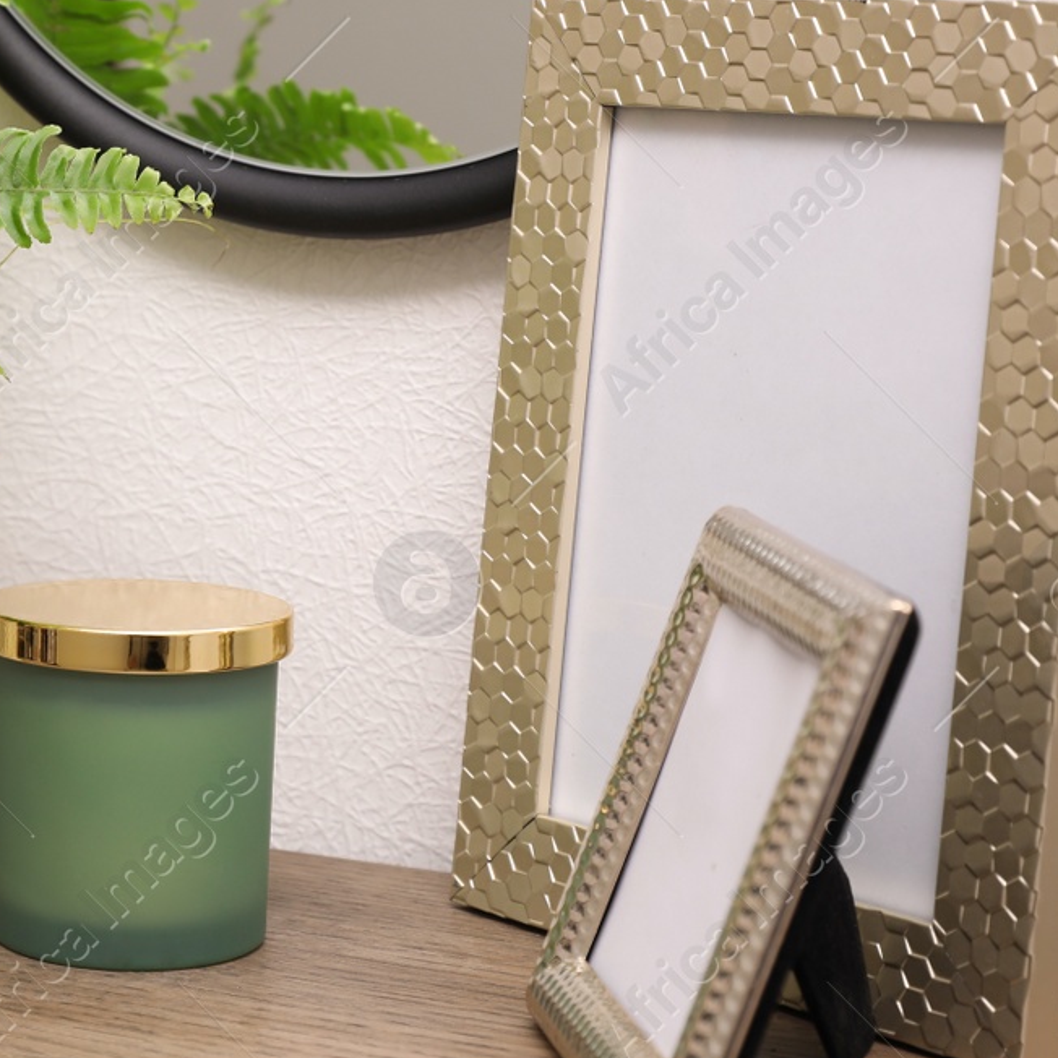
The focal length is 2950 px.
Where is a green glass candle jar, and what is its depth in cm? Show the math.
Location: (129, 771)
Edges: (129, 969), (133, 580)
Apparent span = sqrt((133 - 129)**2 + (969 - 580)**2) = 389 px
Real span ~ 10.4 cm
Distance from the camera = focal length * real span / apparent span = 2950 * 10.4 / 389 = 78.9 cm
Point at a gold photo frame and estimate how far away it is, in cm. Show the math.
Location: (1008, 477)
Edges: (821, 4), (883, 1031)
Apparent span = sqrt((883 - 821)**2 + (1031 - 4)**2) = 1029 px
Real span ~ 25.5 cm
Distance from the camera = focal length * real span / apparent span = 2950 * 25.5 / 1029 = 73.1 cm
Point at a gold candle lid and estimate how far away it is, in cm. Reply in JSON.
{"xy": [137, 627], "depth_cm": 78.7}
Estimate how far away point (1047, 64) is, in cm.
72.3
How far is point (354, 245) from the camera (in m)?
0.890
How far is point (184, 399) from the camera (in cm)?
91.8
